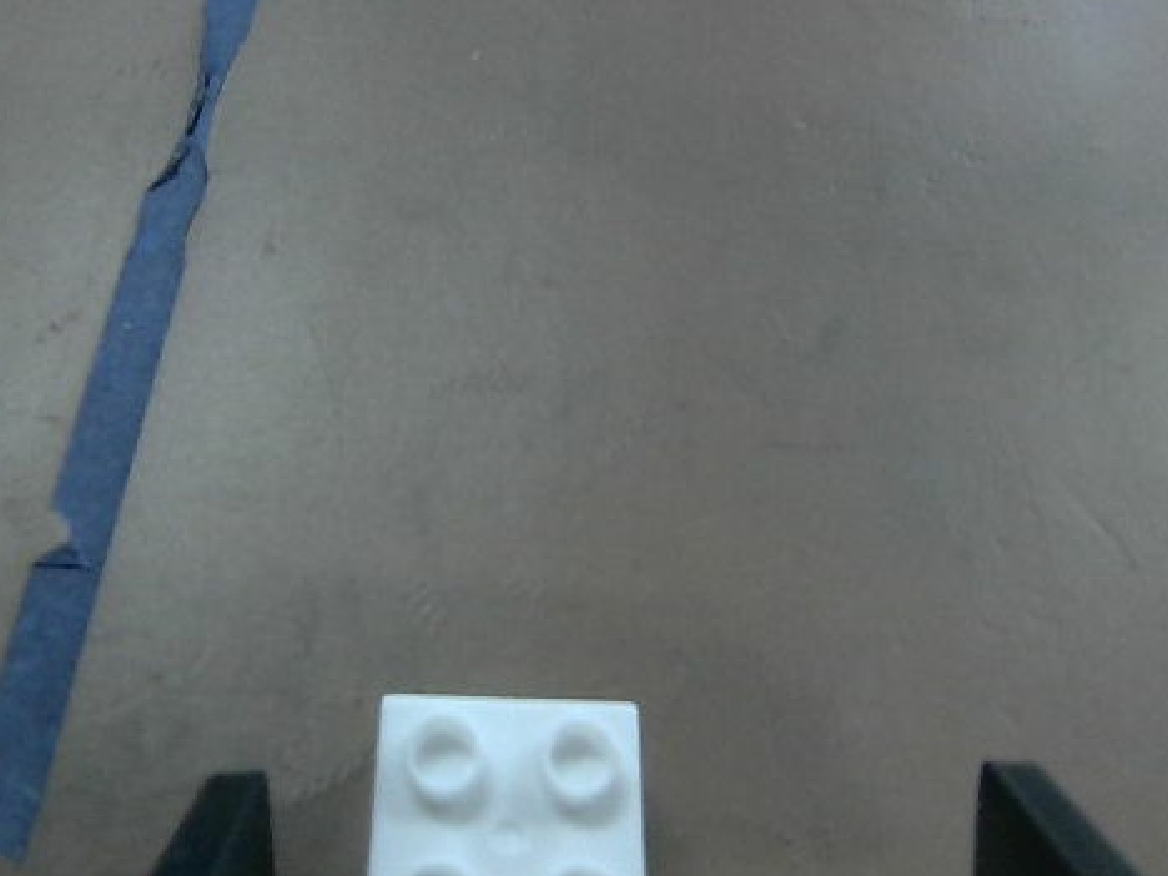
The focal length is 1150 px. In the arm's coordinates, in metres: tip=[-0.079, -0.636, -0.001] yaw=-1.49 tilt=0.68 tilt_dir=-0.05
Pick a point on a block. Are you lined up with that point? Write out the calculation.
Block: pixel (507, 814)
Spot straight below the gripper: (619, 805)
Error right in the picture ≈ -0.018 m
Error up in the picture ≈ -0.007 m
Picture right, in the arm's axes = (cos(yaw), sin(yaw)) = (cos(-1.49), sin(-1.49)) = (0.081, -0.997)
Picture up, in the arm's axes = (-sin(yaw), cos(yaw)) = (0.997, 0.081)
Move = error right × picture right + error up × picture up = -0.018 × (0.081, -0.997) + (-0.007) × (0.997, 0.081) = (-0.008, 0.017) m
Goal = tip + move = (-0.079, -0.636) + (-0.008, 0.017) = (-0.087, -0.619) m
Distance to move = √((-0.008)² + 0.017²) = 0.019 m
Lined up (within 0.02 m)? 0.019 < 0.02, so yes
